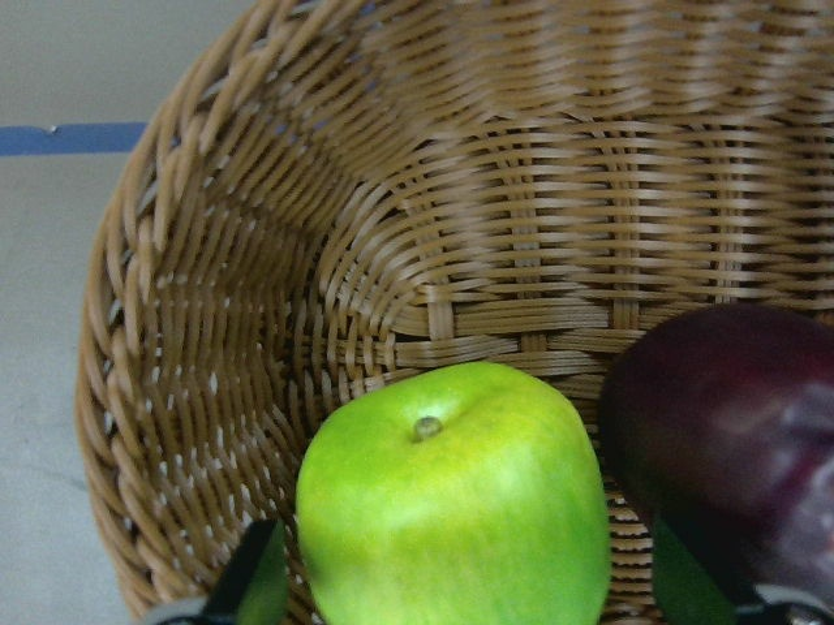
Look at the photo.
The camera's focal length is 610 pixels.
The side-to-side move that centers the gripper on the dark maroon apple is 0.06 m right.
